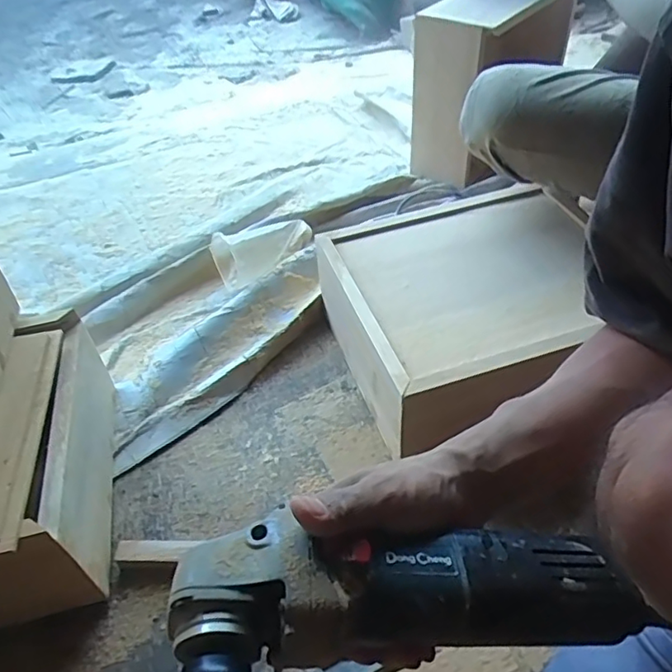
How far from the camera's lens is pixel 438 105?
1.011 meters

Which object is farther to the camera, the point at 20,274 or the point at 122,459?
the point at 20,274

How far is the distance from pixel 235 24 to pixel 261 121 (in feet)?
3.649

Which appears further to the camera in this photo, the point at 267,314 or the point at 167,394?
the point at 267,314

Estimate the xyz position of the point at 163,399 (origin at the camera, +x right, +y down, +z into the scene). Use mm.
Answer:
(-234, 85, 760)

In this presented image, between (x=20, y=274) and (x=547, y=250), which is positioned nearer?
(x=547, y=250)

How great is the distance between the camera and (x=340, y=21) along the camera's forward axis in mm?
2037

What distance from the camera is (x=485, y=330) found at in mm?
637

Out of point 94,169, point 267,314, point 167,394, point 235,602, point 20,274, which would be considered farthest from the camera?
point 94,169

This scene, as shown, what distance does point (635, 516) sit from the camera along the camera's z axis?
0.672 ft

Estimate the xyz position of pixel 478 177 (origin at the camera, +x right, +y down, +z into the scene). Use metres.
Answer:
(0.270, -0.300, 1.067)

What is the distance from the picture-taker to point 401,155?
117.1 centimetres

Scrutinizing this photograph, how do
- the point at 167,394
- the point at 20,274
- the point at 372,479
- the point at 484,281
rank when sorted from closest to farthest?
the point at 372,479, the point at 484,281, the point at 167,394, the point at 20,274

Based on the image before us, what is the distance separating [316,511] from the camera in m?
0.277

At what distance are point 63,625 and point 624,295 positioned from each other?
1.978 ft

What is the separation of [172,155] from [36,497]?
934 mm

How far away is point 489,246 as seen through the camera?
2.448 feet

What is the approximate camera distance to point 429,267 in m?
0.721

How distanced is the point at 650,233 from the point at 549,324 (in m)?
0.300

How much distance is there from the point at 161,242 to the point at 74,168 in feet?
1.331

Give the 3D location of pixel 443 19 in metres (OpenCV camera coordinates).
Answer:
(0.175, -0.514, 0.914)

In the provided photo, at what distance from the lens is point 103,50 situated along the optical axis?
227.9cm

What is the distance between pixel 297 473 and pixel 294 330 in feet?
0.726
